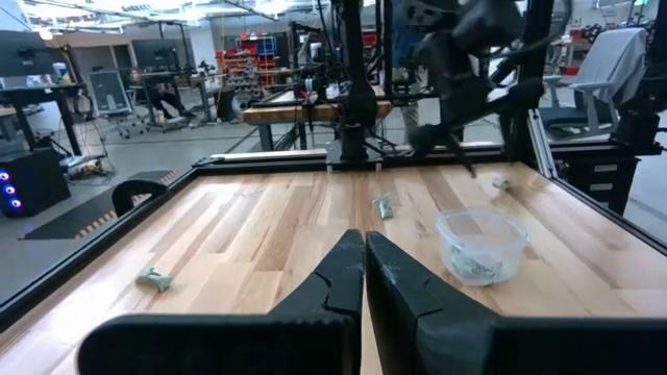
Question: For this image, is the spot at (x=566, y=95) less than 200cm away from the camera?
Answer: No

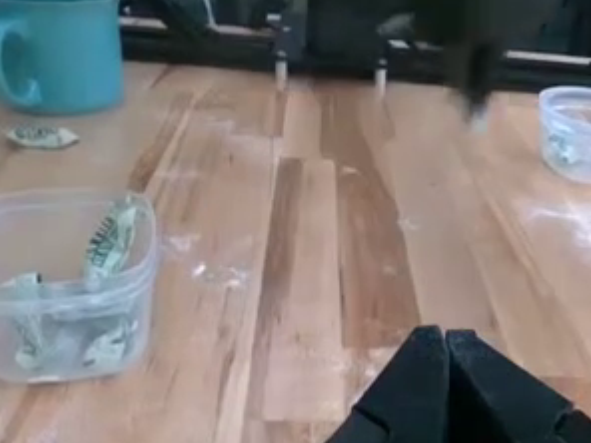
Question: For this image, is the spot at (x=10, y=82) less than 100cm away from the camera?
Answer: Yes

